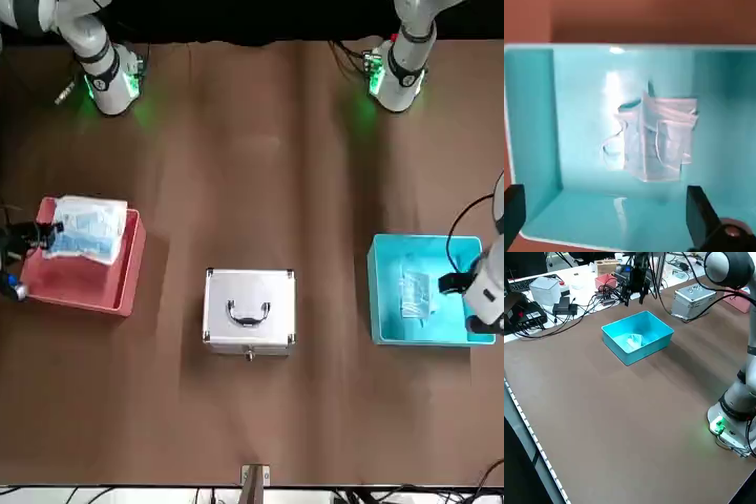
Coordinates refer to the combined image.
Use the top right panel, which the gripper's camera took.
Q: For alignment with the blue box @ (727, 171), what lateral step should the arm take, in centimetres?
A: It comes to 14.9 cm to the right.
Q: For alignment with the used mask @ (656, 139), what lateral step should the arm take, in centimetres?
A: It comes to 5.2 cm to the right.
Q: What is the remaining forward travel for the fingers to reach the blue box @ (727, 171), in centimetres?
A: Still 21.5 cm.
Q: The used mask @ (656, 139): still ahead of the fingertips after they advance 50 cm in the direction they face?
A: No.
